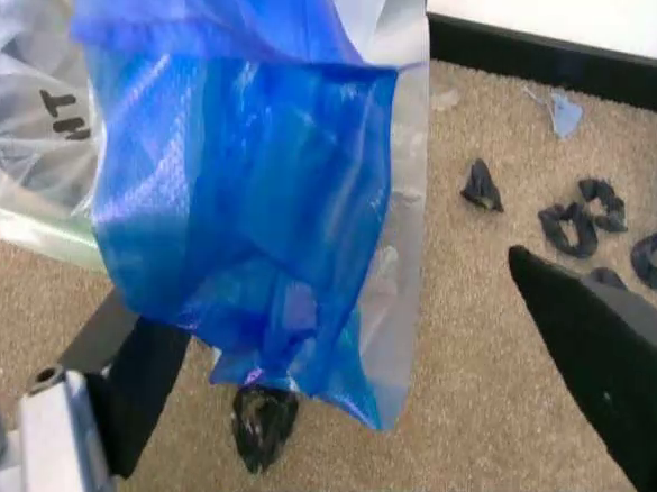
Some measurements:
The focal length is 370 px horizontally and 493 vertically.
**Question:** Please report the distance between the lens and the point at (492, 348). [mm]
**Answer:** 374

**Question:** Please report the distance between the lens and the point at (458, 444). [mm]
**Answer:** 340

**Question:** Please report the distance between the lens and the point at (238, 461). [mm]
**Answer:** 337

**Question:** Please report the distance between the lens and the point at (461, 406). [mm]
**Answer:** 353

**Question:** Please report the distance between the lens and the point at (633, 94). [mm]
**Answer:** 474

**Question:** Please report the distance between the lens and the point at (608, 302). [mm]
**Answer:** 85

